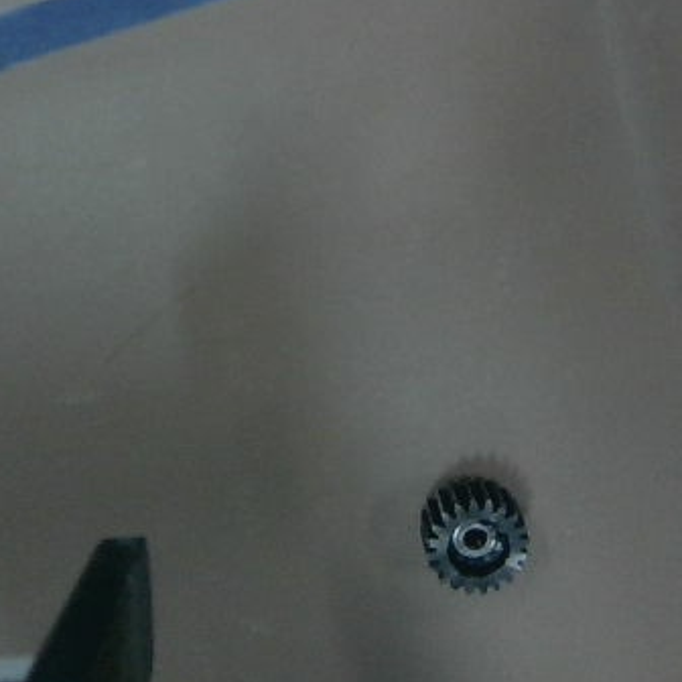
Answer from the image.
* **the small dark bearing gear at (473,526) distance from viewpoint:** 201 mm
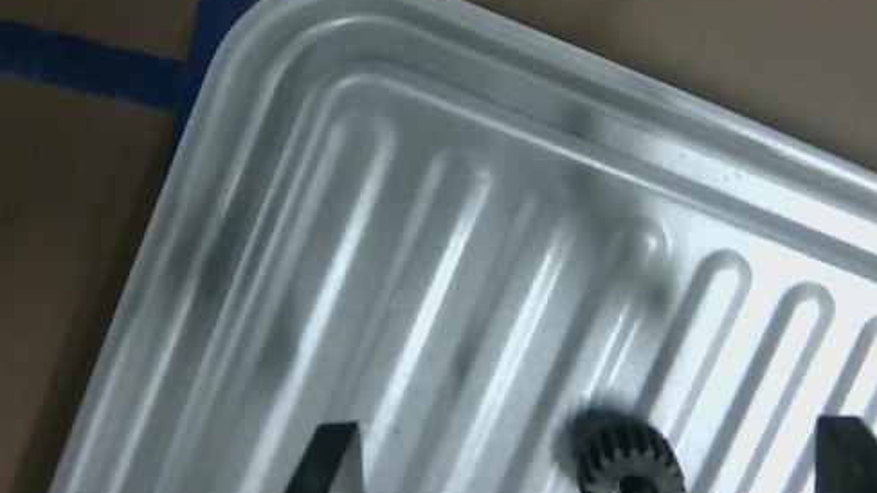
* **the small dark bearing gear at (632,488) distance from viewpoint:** 174 mm
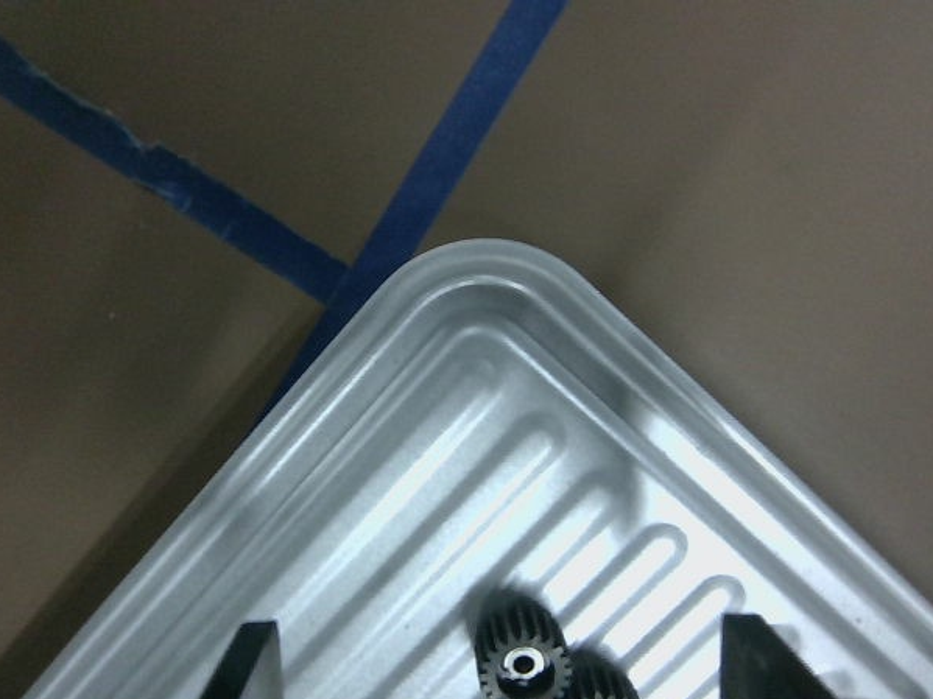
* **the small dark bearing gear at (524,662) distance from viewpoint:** 169 mm
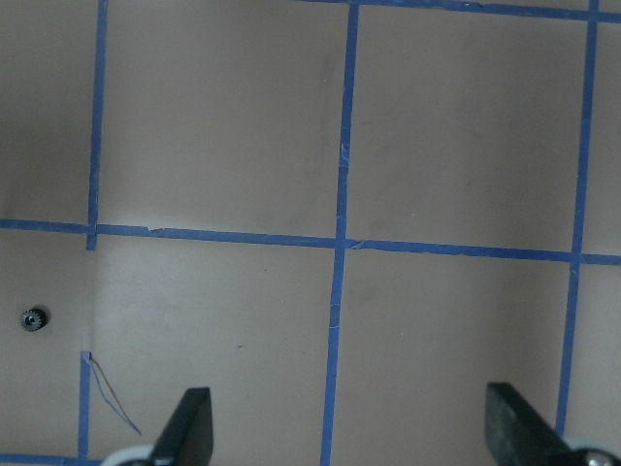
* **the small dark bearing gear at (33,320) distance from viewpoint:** 447 mm
